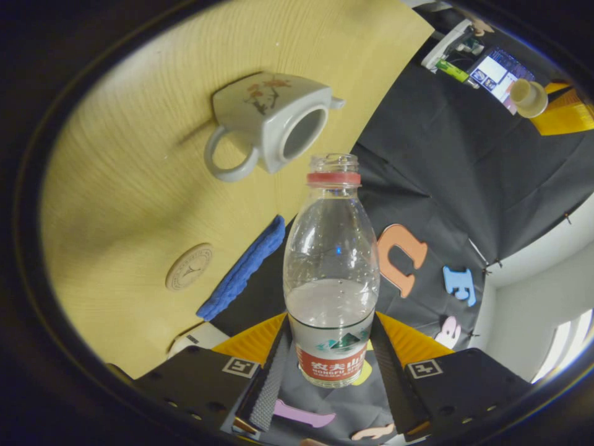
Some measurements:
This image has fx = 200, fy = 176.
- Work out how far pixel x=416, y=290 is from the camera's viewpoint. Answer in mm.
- approx. 749 millimeters
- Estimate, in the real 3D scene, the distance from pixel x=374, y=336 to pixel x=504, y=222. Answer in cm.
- approx. 143.8 centimeters
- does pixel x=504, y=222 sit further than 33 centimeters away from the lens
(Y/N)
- Y
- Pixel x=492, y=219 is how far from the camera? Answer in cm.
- approx. 80.2 centimeters
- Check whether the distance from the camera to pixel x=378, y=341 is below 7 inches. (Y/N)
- Y
